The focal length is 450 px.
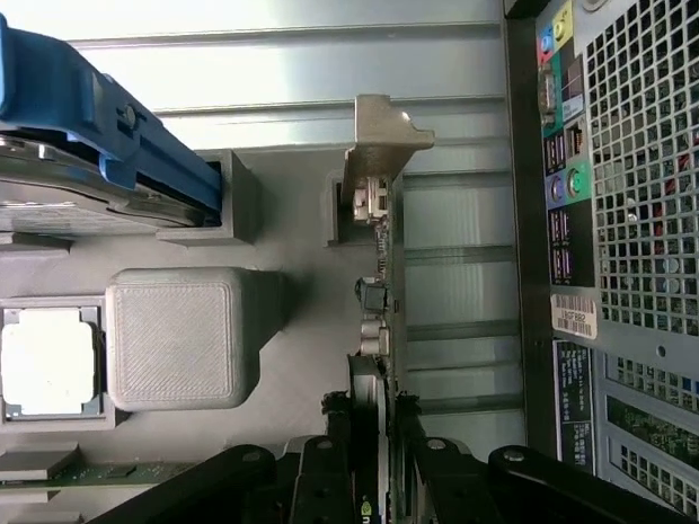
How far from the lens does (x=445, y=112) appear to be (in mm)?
233

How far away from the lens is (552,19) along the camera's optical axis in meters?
0.200

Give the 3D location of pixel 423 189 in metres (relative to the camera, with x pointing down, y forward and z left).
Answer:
(-0.038, 0.234, -0.039)

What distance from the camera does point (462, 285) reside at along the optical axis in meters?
0.233

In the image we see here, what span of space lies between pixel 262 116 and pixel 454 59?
105 mm

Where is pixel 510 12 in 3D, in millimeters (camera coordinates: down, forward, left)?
(-120, 214, -78)

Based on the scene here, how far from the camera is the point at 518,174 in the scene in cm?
21.8

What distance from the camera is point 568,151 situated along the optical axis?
194 millimetres

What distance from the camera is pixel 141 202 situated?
5.30 inches

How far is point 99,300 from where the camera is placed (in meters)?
0.218

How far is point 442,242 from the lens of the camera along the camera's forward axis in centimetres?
23.3

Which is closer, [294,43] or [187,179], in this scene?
[187,179]

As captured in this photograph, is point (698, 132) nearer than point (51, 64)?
No

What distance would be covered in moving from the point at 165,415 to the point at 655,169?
0.238m

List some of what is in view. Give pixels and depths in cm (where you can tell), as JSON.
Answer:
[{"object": "processor", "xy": [44, 361], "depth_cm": 20.9}, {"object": "gpu", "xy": [382, 274]}]

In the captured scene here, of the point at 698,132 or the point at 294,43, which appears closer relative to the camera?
the point at 698,132

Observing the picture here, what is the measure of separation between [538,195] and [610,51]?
2.73 inches

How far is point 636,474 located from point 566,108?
6.35 inches
